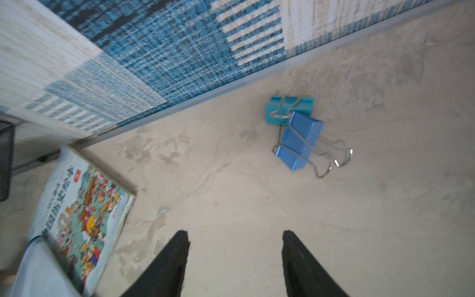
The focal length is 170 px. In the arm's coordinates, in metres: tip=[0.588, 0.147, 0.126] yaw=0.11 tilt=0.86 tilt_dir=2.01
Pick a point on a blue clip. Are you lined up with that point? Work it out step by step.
Blue clip: pixel (299, 139)
Going straight down, the gripper lands at: (268, 226)
Error right in the picture ~ 0.042 m
Error up in the picture ~ 0.078 m
Picture right, in the arm's axes = (cos(yaw), sin(yaw)) = (cos(0.11), sin(0.11)) = (0.994, 0.110)
Picture up, in the arm's axes = (-sin(yaw), cos(yaw)) = (-0.110, 0.994)
Move = error right * picture right + error up * picture up = 0.042 * (0.994, 0.110) + 0.078 * (-0.110, 0.994) = (0.033, 0.082) m
Target = tip + move = (0.588, 0.147) + (0.033, 0.082) = (0.621, 0.229) m
Distance to move = sqrt(0.033**2 + 0.082**2) = 0.088 m
Lined up (within 0.02 m)? 0.088 >= 0.02, so no
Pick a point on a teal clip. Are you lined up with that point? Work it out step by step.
Teal clip: pixel (288, 109)
Going straight down, the gripper lands at: (268, 226)
Error right in the picture ~ 0.035 m
Error up in the picture ~ 0.116 m
Picture right, in the arm's axes = (cos(yaw), sin(yaw)) = (cos(0.11), sin(0.11)) = (0.994, 0.110)
Picture up, in the arm's axes = (-sin(yaw), cos(yaw)) = (-0.110, 0.994)
Move = error right * picture right + error up * picture up = 0.035 * (0.994, 0.110) + 0.116 * (-0.110, 0.994) = (0.022, 0.119) m
Target = tip + move = (0.588, 0.147) + (0.022, 0.119) = (0.610, 0.266) m
Distance to move = sqrt(0.022**2 + 0.119**2) = 0.121 m
Lined up (within 0.02 m)? 0.121 >= 0.02, so no
